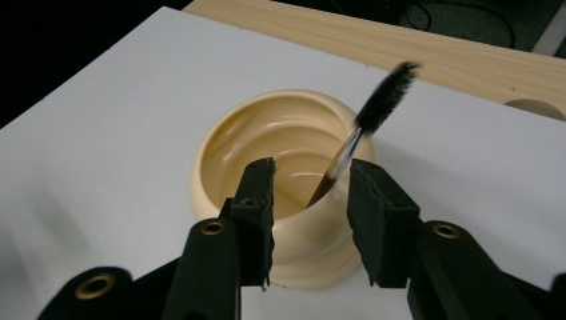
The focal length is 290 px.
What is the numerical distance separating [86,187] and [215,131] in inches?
9.12

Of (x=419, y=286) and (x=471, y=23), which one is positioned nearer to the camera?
(x=419, y=286)

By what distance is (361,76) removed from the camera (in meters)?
0.296

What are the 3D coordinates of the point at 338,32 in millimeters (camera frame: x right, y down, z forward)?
(73, -166, 378)

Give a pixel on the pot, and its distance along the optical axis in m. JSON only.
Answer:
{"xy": [220, 146], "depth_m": 0.177}

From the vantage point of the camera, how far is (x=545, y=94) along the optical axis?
0.260m

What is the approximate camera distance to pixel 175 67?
0.391 meters

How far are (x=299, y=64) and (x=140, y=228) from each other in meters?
0.234

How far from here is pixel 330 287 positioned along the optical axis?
7.68 inches

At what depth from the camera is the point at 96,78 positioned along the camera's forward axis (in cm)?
43.6

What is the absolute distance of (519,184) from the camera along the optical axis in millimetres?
201

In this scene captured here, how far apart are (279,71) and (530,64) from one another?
0.250 meters

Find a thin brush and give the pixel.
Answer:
[387, 94]

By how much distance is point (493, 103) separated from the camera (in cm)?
24.3

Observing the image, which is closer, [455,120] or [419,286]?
[419,286]

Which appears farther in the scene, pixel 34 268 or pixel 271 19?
pixel 271 19

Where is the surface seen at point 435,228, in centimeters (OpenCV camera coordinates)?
(3.6, 1.6, 6.8)

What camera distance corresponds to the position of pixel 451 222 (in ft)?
0.653

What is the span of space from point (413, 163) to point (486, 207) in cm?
5.7
